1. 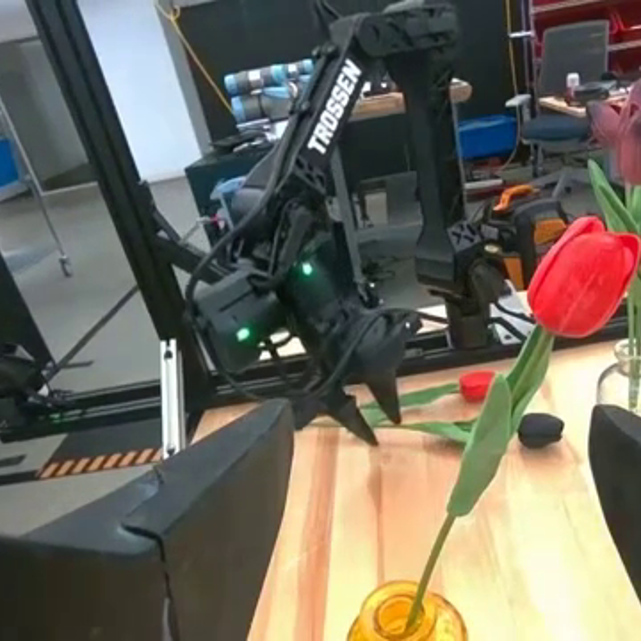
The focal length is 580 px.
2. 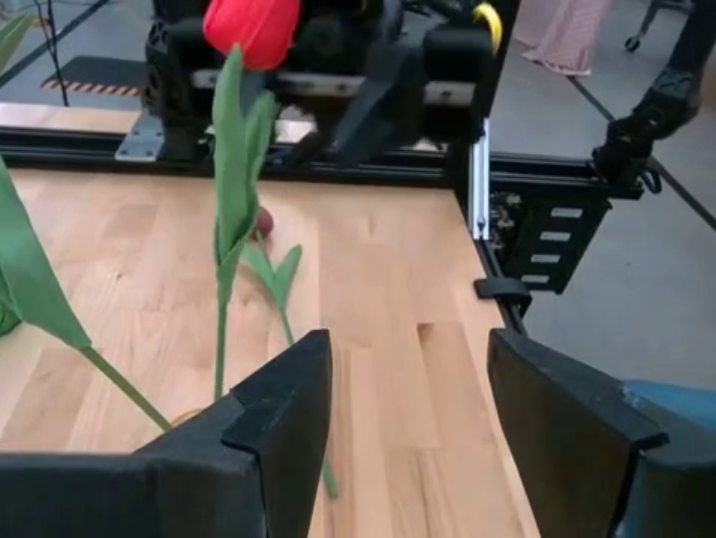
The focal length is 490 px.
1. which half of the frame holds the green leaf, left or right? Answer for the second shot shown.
left
